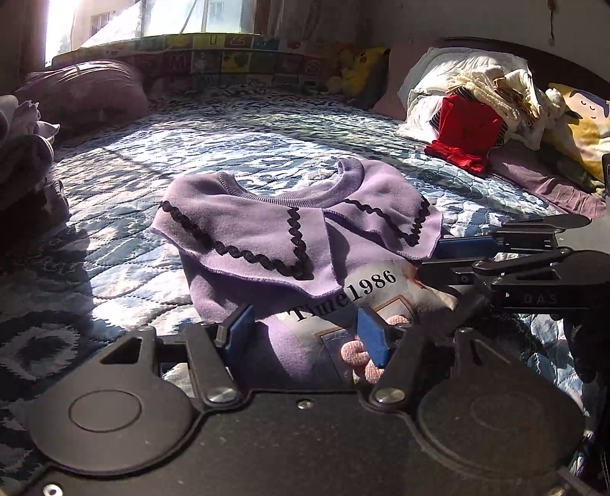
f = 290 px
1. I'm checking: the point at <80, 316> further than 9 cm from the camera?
Yes
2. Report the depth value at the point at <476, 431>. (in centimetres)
4.3 cm.
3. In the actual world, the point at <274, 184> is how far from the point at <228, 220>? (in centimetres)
approx 23.6 cm
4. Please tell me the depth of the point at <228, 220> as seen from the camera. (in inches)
I'd say 7.2 in.
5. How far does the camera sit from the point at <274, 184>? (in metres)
About 0.407 m.
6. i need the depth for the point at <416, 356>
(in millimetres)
75 mm.
